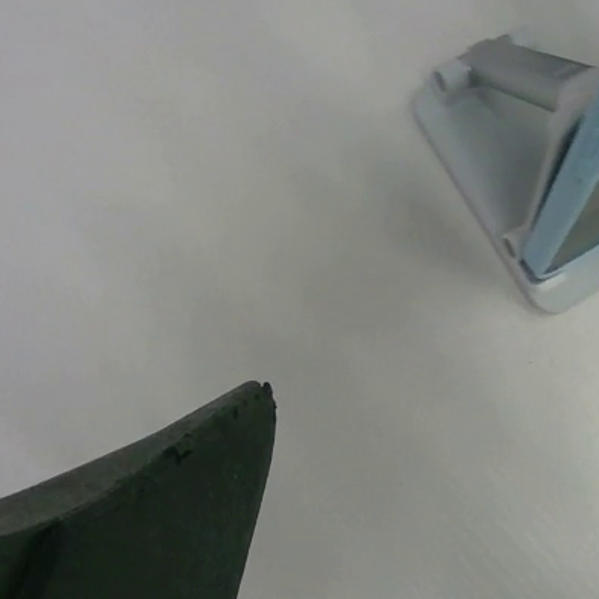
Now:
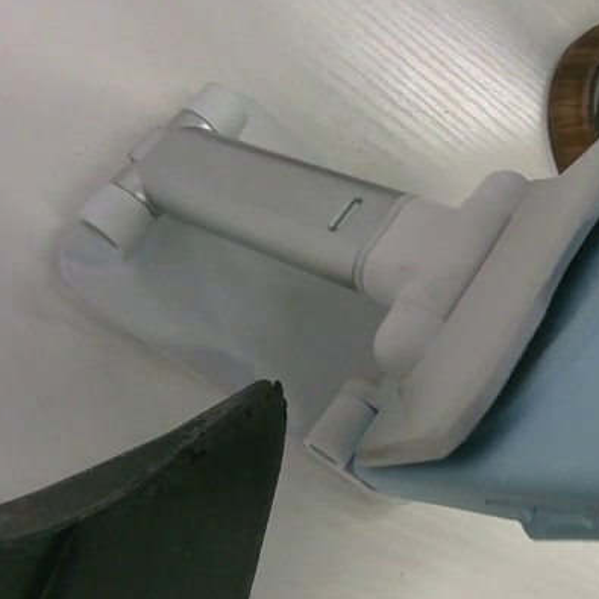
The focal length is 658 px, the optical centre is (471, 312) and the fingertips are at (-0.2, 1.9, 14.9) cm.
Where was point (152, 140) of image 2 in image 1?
[482, 44]
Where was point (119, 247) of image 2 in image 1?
[446, 92]
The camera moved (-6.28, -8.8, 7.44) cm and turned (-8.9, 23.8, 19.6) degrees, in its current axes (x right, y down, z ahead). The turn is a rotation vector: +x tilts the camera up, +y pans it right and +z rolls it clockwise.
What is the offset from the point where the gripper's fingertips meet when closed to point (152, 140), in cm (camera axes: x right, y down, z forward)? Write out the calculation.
Same point in image 1: (482, 44)
Lens distortion: small
Without the rotation = (482, 44) rotated by (8.9, -23.8, -19.6) degrees = (51, -59)
Shift in y = -59 - 140 = -199 px
Pixels from centre = -59 - 312 = -371 px
Depth = (focal length * move down - pixels from centre * move ahead) / shift = (658 * (-8.8) - (-371) * 7.44) / (-199) = (-5790.4 - (-2760.24)) / (-199) = -3030.16 / (-199) = 15.2 cm
Right of the camera = (x - centre x) * depth / focal length = (152 - 471) * 15.2 / 658 = -7.4 cm
Down from the camera = (y - centre y) * depth / focal length = (140 - 312) * 15.2 / 658 = -4.0 cm
Offset = (right, down, depth) - fingertips = (-7.4, -4.0, 15.2) - (-0.2, 1.9, 14.9) = (-7.2, -5.9, 0.3) cm
Between the fingers? no
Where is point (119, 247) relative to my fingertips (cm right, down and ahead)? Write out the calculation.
Same point in image 1: (446, 92)
Lens distortion: small
Without the rotation = (446, 92) rotated by (8.9, -23.8, -19.6) degrees = (28, 10)
Shift in y = 10 - 247 = -237 px
Pixels from centre = 10 - 312 = -302 px
Depth = (focal length * move down - pixels from centre * move ahead) / shift = (658 * (-8.8) - (-302) * 7.44) / (-237) = (-5790.4 - (-2246.88)) / (-237) = -3543.52 / (-237) = 15.0 cm
Right of the camera = (x - centre x) * depth / focal length = (119 - 471) * 15.0 / 658 = -8.0 cm
Down from the camera = (y - centre y) * depth / focal length = (247 - 312) * 15.0 / 658 = -1.5 cm
Offset = (right, down, depth) - fingertips = (-8.0, -1.5, 15.0) - (-0.2, 1.9, 14.9) = (-7.8, -3.4, 0.1) cm
Between the fingers? no
